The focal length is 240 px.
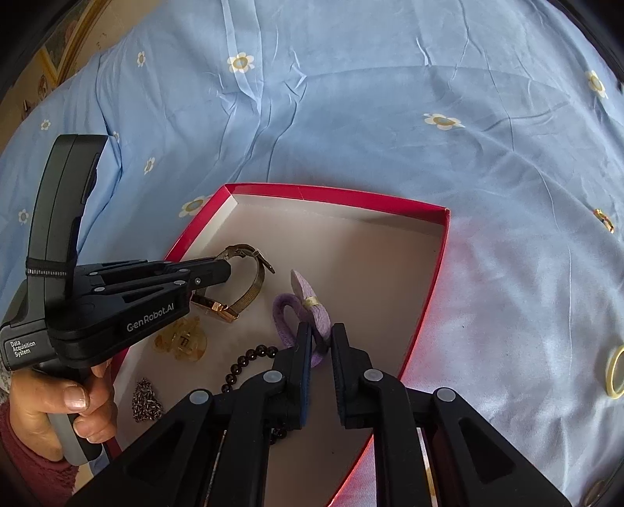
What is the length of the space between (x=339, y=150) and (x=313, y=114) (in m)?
0.12

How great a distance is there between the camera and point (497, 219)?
13.1cm

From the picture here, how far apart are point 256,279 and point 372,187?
0.369 feet

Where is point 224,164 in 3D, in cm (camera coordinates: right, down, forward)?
(-14.1, -15.7, 32.1)

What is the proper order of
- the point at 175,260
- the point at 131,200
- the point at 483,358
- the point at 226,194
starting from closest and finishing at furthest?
the point at 483,358 → the point at 175,260 → the point at 226,194 → the point at 131,200

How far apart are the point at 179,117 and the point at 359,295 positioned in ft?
1.64

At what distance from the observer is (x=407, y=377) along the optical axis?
0.366ft

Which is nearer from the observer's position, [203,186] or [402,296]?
[402,296]

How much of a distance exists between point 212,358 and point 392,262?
0.14 meters

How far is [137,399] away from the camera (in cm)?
14.4

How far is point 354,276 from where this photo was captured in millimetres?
152

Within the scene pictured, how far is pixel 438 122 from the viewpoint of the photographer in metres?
0.20

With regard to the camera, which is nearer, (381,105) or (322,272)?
(322,272)

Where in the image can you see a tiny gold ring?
[603,220]

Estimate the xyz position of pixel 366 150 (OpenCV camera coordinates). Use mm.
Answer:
(47, -112, 206)

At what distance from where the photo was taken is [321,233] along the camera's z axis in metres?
0.18

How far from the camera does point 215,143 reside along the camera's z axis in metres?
0.35

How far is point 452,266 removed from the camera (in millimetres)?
134
